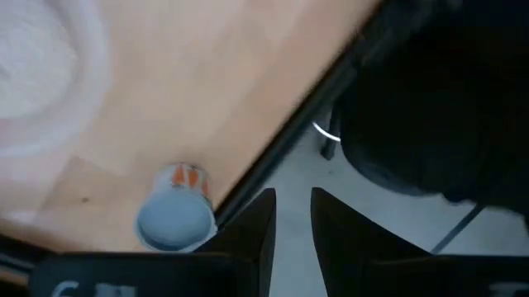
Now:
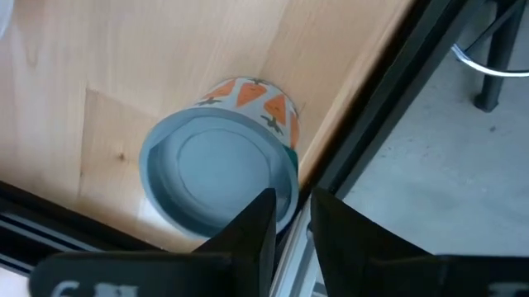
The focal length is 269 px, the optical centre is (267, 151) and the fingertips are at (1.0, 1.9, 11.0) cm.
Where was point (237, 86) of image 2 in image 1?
[184, 173]
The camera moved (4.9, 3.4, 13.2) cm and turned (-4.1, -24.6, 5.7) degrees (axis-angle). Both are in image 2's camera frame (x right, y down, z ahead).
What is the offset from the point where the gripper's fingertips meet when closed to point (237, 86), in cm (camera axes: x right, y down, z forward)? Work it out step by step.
Same point in image 1: (184, 173)
Lens distortion: small
With the camera's turn undone = (184, 173) rotated by (4.1, 24.6, -5.7) degrees = (304, 155)
Parallax in y = 155 - 86 = 69 px
Pixels from centre = 155 - 151 = 4 px
Depth = (focal length · move down - pixels from centre · move ahead) / parallax = (269 · 3.4 - 4 · 13.2) / 69 = (914.6 - 52.8) / 69 = 861.8 / 69 = 12.5 cm
Right of the camera = (x - centre x) · depth / focal length = (237 - 267) · 12.5 / 269 = -1.4 cm
Down from the camera = (y - centre y) · depth / focal length = (86 - 151) · 12.5 / 269 = -3.0 cm
Offset = (right, down, depth) - fingertips = (-1.4, -3.0, 12.5) - (1.0, 1.9, 11.0) = (-2.4, -4.9, 1.5) cm
Between the fingers? no
